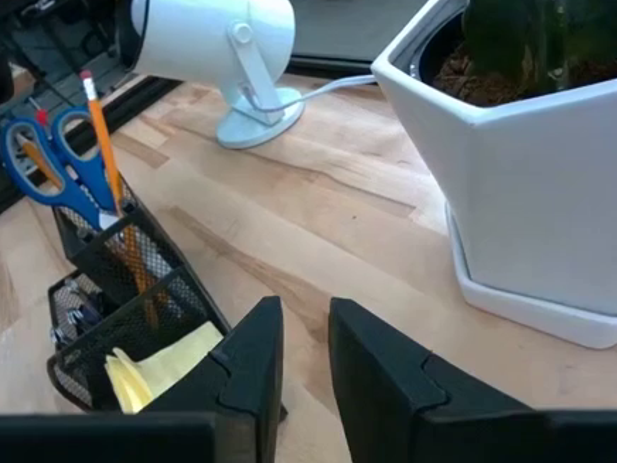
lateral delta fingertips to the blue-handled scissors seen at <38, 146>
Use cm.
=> 16.9 cm left
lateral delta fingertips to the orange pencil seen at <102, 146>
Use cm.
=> 12.5 cm left
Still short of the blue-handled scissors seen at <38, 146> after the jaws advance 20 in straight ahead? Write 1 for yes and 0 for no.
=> 0
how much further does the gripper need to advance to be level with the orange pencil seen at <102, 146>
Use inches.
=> 8.7 in
